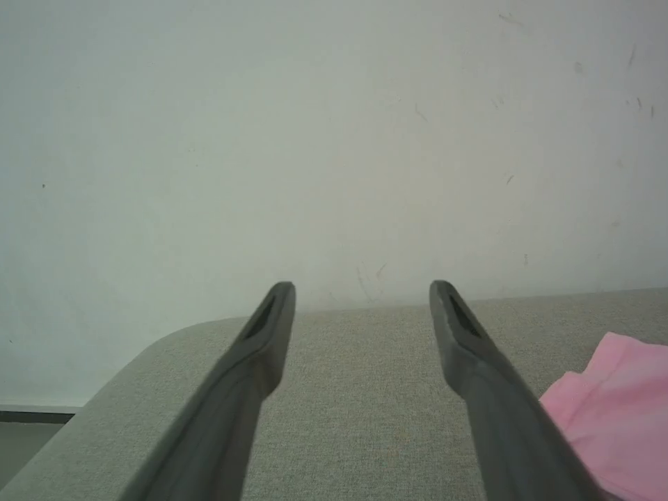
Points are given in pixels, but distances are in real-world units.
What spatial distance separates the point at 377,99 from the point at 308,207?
0.183m

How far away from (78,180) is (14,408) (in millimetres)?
767

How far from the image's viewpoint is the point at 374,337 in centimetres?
38.5

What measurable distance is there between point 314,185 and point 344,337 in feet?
0.739

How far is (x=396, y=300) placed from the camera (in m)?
0.569

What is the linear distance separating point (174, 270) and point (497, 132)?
560 mm

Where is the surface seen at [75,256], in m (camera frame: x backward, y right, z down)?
(-0.654, -0.458, 0.010)

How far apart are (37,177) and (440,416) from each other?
27.62 inches

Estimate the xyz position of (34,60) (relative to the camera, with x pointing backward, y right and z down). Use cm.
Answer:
(-50.8, -42.8, -27.2)

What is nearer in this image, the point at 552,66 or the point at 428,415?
the point at 428,415

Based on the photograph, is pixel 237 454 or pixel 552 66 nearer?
pixel 237 454

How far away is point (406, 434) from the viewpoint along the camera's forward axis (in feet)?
0.826

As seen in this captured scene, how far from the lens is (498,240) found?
485 millimetres

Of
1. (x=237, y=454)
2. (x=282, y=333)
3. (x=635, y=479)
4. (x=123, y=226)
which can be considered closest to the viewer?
(x=237, y=454)

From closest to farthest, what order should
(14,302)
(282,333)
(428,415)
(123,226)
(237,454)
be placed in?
1. (237,454)
2. (282,333)
3. (428,415)
4. (123,226)
5. (14,302)

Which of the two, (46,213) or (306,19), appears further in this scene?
(46,213)

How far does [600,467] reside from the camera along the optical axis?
18.7cm

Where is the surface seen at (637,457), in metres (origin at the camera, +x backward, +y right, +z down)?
(-0.185, 0.184, 0.128)

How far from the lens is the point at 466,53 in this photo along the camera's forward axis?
1.267ft

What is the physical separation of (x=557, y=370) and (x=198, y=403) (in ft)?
0.988

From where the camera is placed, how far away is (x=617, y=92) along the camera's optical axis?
0.366 meters

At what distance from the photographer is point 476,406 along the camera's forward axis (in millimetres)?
68

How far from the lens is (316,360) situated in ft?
1.201
